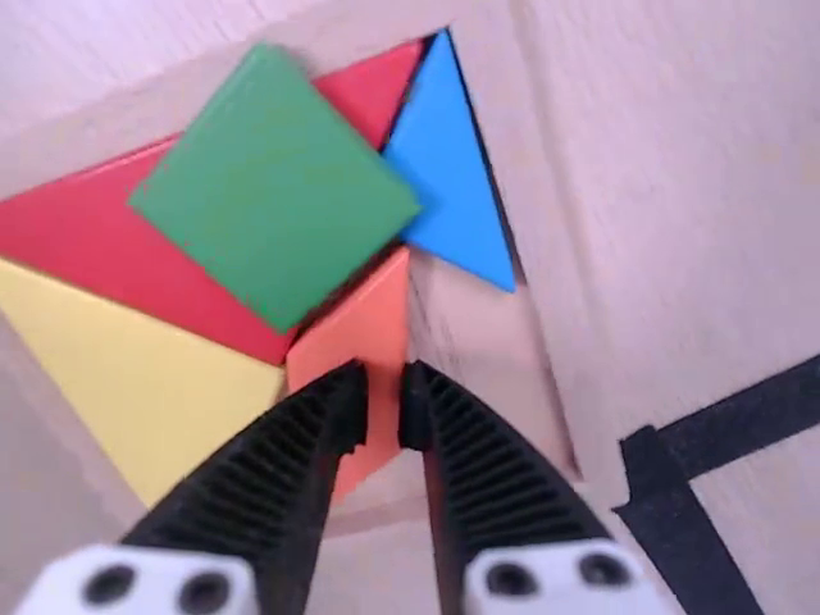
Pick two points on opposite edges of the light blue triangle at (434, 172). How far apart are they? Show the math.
Real size ≈ 1.5 cm
Opposite edges: (405, 180), (486, 158)
Size in pixels = sqrt((486 - 405)^2 + (180 - 158)^2) = 84 px
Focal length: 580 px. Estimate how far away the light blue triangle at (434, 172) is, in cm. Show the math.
Depth = focal length * real size / size in pixels = 580 * 1.5 / 84 = 10.4 cm
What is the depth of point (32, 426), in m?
0.138
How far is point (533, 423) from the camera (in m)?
0.135
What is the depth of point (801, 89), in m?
0.102
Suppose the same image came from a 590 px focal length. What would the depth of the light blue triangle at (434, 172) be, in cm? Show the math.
Depth = focal length * real size / size in pixels = 590 * 1.5 / 84 = 10.5 cm
